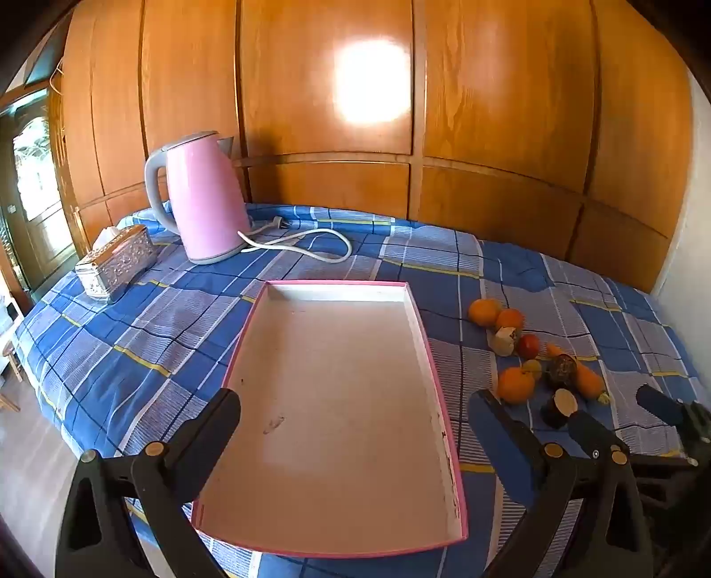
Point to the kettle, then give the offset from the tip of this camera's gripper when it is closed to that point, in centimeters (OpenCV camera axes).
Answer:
(209, 200), offset (-25.0, -22.4, 27.1)

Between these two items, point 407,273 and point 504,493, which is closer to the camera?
point 504,493

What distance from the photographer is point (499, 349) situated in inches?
11.35

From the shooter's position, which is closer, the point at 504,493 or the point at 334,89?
the point at 504,493

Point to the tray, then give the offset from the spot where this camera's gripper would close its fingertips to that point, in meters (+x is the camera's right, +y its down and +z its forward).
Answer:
(413, 311), offset (0.069, -0.032, 0.175)

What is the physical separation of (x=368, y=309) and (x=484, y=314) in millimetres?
150

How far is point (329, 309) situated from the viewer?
0.34 meters

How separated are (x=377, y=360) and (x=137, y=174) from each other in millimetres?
927

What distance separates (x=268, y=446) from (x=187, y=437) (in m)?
0.15

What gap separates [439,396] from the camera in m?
0.22

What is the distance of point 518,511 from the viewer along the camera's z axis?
0.15 metres

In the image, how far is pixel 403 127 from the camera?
429 millimetres

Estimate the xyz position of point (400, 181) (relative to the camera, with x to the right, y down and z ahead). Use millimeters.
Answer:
(96, -259, 503)

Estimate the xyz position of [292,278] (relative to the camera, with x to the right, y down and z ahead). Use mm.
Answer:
(-94, -48, 412)

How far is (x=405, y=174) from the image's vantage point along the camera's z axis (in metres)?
0.49

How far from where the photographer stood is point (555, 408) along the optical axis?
0.20 metres

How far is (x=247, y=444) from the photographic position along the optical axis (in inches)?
7.89

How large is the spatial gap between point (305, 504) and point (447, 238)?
18.99 inches

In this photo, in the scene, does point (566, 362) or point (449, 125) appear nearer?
point (566, 362)
